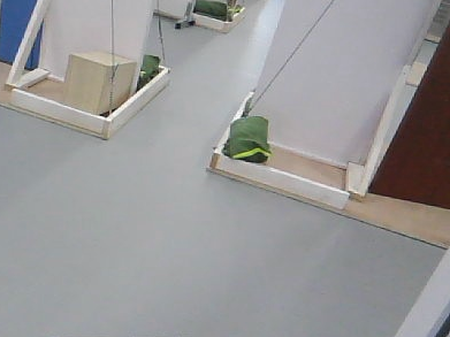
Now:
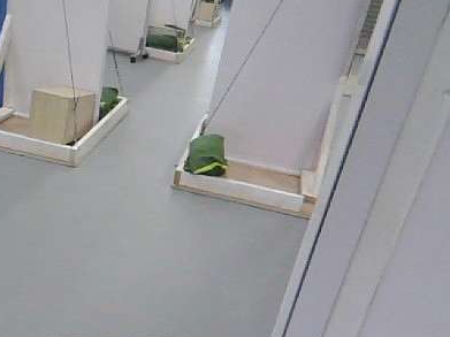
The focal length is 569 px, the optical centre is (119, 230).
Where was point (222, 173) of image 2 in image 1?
[264, 160]
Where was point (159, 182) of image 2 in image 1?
[194, 163]
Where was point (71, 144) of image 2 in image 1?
[106, 115]
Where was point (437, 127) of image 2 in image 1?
out of view
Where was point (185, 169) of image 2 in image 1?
[224, 153]
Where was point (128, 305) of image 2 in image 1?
[150, 300]
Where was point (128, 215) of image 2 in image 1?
[159, 198]
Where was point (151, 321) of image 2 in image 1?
[173, 320]
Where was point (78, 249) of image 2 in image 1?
[103, 232]
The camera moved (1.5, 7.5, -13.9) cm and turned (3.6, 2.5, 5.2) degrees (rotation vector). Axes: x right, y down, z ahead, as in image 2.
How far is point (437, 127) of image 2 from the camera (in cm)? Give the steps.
Same point in image 1: out of view, so can't triangulate
Depth ≈ 44.3 cm
